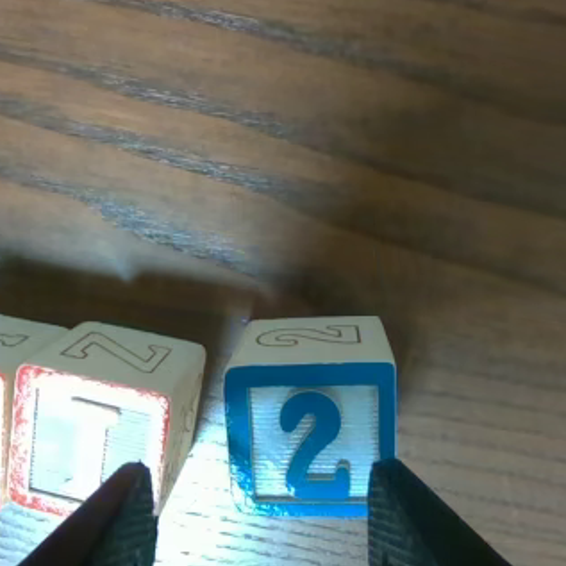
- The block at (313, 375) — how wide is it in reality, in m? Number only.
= 0.029
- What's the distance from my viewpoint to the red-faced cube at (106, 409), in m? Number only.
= 0.104
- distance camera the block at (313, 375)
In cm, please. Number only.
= 10.0
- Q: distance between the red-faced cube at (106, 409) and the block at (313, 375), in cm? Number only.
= 3.8
